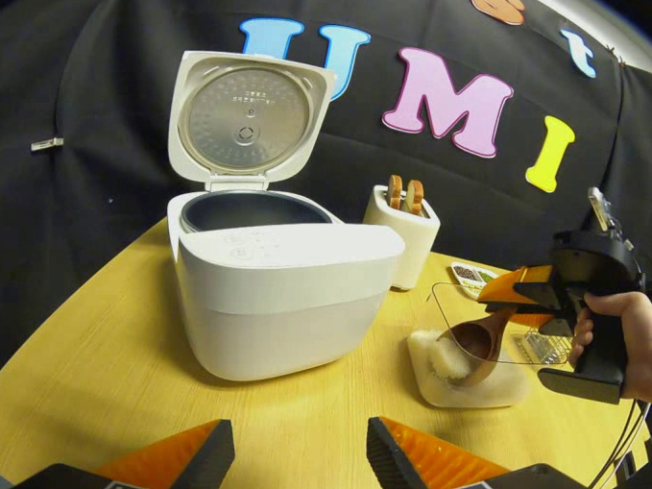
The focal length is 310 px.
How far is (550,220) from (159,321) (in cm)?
116.5

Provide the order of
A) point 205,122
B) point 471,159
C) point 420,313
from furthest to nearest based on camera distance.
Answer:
point 471,159
point 420,313
point 205,122

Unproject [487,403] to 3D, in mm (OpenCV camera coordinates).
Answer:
(226, 229, 319)

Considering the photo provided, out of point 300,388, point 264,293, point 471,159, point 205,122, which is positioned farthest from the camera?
point 471,159

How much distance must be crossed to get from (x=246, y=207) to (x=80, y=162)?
0.599 meters

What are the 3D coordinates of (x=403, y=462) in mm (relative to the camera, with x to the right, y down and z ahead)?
(34, 93, 88)

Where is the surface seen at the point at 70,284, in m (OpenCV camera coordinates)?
(-0.757, 0.106, 0.676)

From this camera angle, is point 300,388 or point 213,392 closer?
point 213,392

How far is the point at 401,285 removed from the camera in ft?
1.867

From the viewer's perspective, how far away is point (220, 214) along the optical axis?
43.5 cm

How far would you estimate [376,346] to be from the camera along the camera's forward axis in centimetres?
42.7

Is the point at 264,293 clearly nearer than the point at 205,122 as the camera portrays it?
Yes

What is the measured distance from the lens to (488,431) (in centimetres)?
29.2

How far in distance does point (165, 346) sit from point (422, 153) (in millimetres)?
764

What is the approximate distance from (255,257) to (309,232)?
0.067 meters

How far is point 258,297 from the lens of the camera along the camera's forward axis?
0.764 ft

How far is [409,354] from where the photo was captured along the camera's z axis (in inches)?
16.55

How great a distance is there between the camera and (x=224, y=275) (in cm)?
21.5

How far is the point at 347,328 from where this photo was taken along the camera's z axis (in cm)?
31.5

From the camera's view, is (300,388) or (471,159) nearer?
(300,388)

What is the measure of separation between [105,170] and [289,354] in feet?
2.527

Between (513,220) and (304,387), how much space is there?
877mm

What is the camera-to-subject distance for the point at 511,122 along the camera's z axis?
723 millimetres
